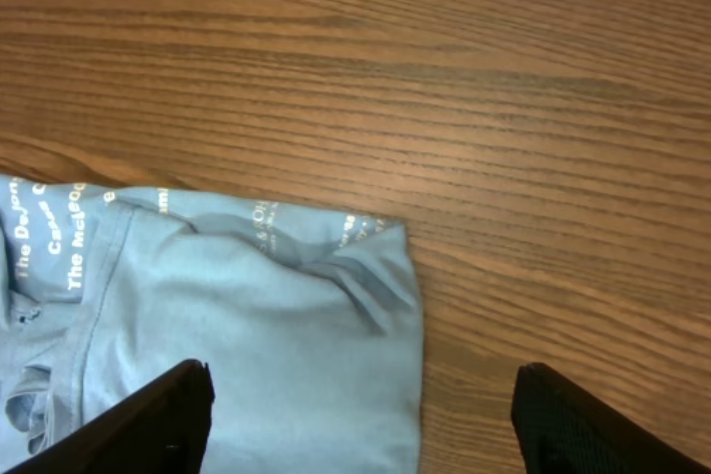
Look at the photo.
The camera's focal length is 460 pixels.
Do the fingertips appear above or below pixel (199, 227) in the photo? below
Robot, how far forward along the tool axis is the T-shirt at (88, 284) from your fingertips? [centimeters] 14.4
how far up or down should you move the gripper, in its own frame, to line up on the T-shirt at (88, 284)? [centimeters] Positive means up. -6.9
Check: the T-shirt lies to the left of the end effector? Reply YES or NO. YES
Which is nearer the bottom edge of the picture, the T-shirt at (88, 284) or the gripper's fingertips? the gripper's fingertips
